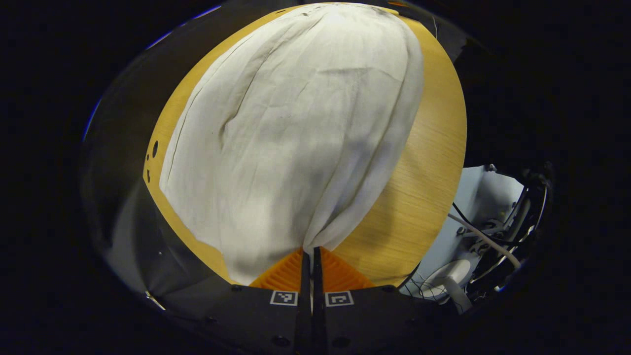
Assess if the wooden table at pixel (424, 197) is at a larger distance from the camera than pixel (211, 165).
no
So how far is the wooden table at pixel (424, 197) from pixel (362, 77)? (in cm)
about 14.7 cm
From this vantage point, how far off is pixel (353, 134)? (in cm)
about 12.7 cm
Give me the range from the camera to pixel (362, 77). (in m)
about 0.127 m
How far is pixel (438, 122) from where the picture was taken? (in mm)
about 110 mm
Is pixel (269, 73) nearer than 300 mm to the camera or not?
yes
